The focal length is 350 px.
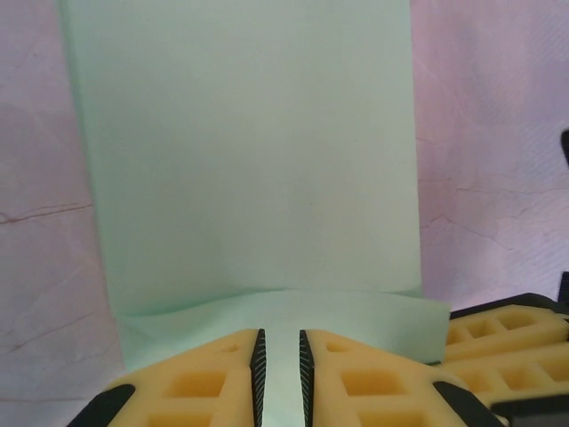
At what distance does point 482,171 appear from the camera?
0.619 feet

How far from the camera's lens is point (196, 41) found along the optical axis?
93 mm

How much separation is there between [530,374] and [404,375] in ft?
0.188

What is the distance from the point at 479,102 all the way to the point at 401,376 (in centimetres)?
16.5

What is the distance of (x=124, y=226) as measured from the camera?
0.291 feet

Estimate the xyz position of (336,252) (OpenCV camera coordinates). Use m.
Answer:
(0.022, 0.014, 0.133)

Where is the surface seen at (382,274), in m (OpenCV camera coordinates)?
(0.045, 0.026, 0.151)

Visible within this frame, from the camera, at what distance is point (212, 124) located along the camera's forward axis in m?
0.099

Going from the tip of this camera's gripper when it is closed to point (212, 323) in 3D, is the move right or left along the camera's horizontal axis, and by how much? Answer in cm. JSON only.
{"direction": "left", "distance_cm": 2.1}

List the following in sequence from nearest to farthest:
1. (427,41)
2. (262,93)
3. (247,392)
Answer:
(247,392), (262,93), (427,41)

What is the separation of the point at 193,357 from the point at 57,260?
0.131 feet

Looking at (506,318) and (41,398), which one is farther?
(506,318)

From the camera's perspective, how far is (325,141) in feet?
0.404

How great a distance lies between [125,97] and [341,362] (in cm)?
7.8

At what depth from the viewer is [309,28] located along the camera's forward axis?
113 mm

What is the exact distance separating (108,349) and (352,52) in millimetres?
122

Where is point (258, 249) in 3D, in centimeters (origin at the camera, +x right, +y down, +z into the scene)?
(-0.7, 1.1, 11.3)

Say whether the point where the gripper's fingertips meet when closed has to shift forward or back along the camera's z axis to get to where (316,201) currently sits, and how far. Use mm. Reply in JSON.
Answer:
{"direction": "forward", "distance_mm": 31}

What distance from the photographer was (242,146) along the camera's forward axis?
10.5cm

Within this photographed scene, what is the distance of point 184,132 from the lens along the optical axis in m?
0.094

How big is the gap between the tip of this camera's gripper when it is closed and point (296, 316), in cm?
3.2

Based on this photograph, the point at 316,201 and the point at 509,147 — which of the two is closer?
the point at 316,201

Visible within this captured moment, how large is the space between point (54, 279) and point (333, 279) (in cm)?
9.1

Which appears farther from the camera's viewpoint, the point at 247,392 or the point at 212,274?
the point at 212,274

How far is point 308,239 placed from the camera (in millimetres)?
124

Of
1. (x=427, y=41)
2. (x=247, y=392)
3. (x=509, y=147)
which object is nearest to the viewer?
(x=247, y=392)

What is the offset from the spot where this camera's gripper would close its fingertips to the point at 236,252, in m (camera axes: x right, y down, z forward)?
(-0.014, -0.024, 0.015)
